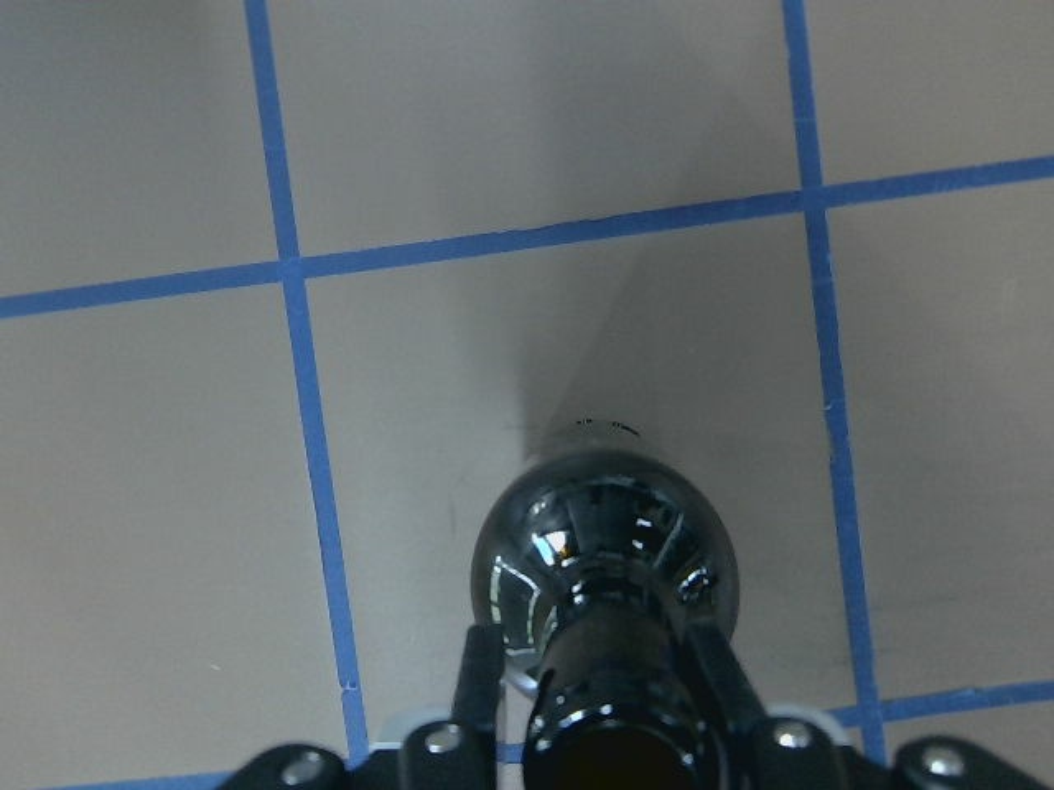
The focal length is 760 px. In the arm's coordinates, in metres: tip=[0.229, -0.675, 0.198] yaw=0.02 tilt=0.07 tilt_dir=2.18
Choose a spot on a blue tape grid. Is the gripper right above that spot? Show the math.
Blue tape grid: pixel (811, 201)
Going straight down, the gripper lands at: (590, 671)
Gap right in the picture ≈ 0.108 m
Gap up in the picture ≈ 0.136 m
Picture right, in the arm's axes = (cos(yaw), sin(yaw)) = (cos(0.02), sin(0.02)) = (1.000, 0.020)
Picture up, in the arm's axes = (-sin(yaw), cos(yaw)) = (-0.020, 1.000)
Move = gap right * picture right + gap up * picture up = 0.108 * (1.000, 0.020) + 0.136 * (-0.020, 1.000) = (0.105, 0.138) m
New position = tip + move = (0.229, -0.675) + (0.105, 0.138) = (0.334, -0.537) m
Distance to move = sqrt(0.105^2 + 0.138^2) = 0.173 m
Lined up (within 0.02 m)? 0.173 >= 0.02, so no
